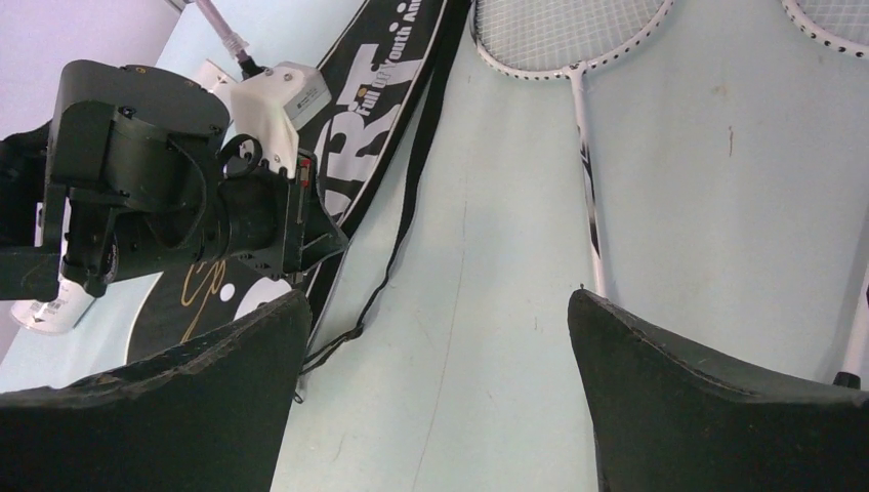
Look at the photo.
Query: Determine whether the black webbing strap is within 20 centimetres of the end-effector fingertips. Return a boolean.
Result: False
